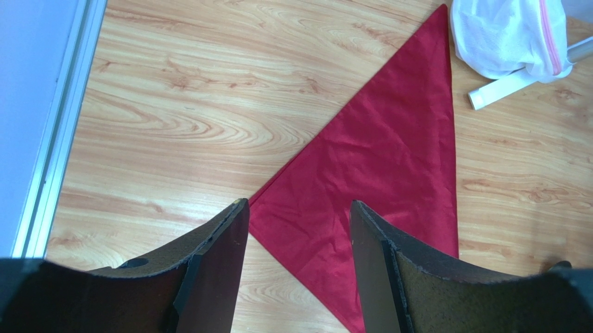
The lateral shift required before the jaws line up with the cloth @ column 377, row 158 is 4.5 inches to the right.
Along where the gripper points, the separation between its tips and the cloth @ column 377, row 158 is 8.6 inches.
